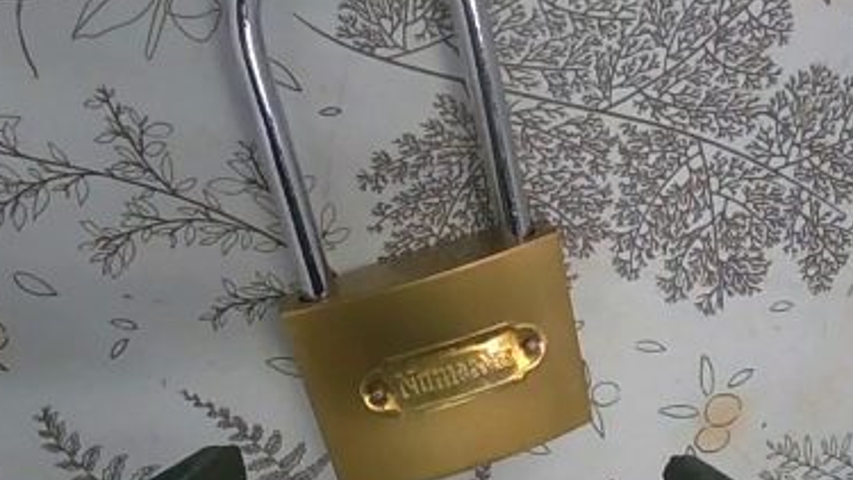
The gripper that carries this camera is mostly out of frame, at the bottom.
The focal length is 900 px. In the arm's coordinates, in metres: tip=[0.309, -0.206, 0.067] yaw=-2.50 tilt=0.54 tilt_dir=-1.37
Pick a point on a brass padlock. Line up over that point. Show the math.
Brass padlock: at (437, 356)
Going straight down, the gripper lands at: (411, 394)
Error right in the picture: about 0.005 m
Error up in the picture: about 0.007 m
Picture right, in the arm's axes = (cos(yaw), sin(yaw)) = (cos(-2.50), sin(-2.50)) = (-0.801, -0.598)
Picture up, in the arm's axes = (-sin(yaw), cos(yaw)) = (0.598, -0.801)
Move = error right * picture right + error up * picture up = 0.005 * (-0.801, -0.598) + 0.007 * (0.598, -0.801) = (0.000, -0.009) m
New position = tip + move = (0.309, -0.206) + (0.000, -0.009) = (0.309, -0.215) m
Length of the move = sqrt(0.000^2 + (-0.009)^2) = 0.009 m
Lined up to begin with (within 0.02 m)? 0.009 < 0.02, so yes
